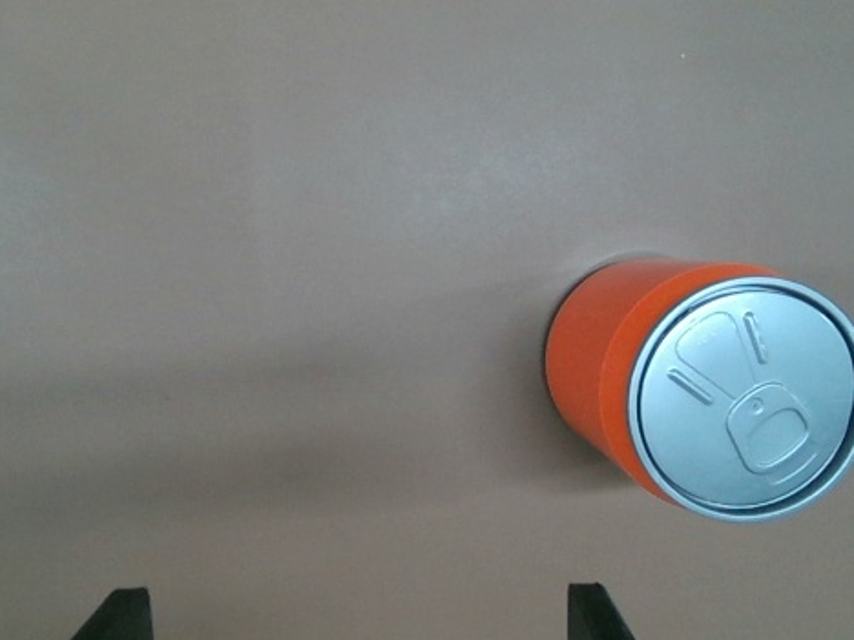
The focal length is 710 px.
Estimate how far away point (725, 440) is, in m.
0.462
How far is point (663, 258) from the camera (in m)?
0.646
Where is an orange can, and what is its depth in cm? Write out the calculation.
Position in the image: (718, 380)
Endpoints: (661, 497), (754, 265)
Apparent size = sqrt((754 - 661)^2 + (497 - 265)^2) = 250 px
True size ≈ 16.4 cm
Distance from the camera = focal length * true size / apparent size = 710 * 16.4 / 250 = 46.6 cm
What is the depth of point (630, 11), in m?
0.617
